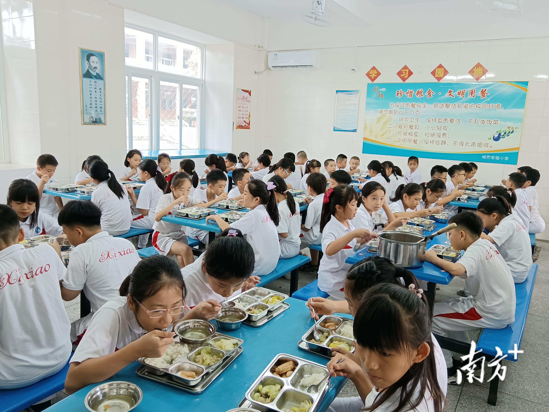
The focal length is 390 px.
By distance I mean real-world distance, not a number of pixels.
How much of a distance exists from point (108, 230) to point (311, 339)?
312 cm

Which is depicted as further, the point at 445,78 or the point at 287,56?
the point at 287,56

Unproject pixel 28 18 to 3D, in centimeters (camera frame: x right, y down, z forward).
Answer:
(-328, -249, 520)

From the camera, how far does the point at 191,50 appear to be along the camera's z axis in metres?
8.57

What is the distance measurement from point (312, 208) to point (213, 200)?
1115 millimetres

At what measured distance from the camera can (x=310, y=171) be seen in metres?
6.81

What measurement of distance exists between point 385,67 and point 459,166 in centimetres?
259

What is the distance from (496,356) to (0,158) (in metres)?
6.55

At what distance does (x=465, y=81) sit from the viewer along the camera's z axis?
705 centimetres

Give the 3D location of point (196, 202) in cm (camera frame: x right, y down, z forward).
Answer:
(-85, -4, 429)

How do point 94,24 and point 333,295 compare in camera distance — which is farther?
point 94,24

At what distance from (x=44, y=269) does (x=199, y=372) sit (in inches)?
35.9

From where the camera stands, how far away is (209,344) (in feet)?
5.29

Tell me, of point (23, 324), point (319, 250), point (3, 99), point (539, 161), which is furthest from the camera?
point (539, 161)

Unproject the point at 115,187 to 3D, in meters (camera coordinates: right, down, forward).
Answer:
(-1.71, -0.20, 4.23)

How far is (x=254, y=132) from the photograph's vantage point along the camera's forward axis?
927 centimetres

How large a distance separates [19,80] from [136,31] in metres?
2.60

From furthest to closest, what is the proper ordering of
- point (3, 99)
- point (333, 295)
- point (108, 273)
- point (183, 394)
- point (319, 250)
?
point (3, 99)
point (319, 250)
point (333, 295)
point (108, 273)
point (183, 394)

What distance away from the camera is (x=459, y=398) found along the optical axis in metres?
2.56

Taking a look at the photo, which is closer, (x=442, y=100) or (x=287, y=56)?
(x=442, y=100)

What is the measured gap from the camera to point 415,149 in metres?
7.61

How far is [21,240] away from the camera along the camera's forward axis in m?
2.32

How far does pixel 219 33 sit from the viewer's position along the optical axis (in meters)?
7.84
